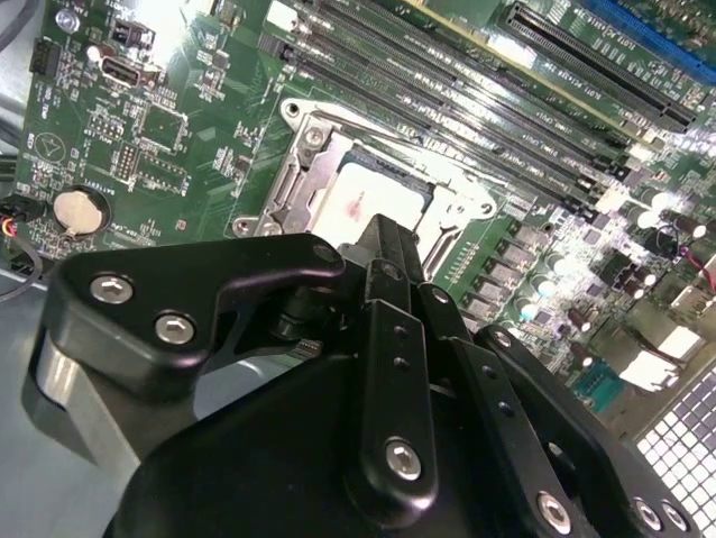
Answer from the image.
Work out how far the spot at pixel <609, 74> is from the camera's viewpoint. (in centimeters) about 17.3 cm
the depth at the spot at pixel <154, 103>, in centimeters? about 17.8 cm
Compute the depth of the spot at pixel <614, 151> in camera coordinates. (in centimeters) about 18.7 cm
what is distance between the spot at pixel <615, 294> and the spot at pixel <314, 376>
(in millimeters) about 197 mm
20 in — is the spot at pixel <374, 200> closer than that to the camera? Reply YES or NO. YES
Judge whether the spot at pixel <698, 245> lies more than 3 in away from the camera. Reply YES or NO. YES
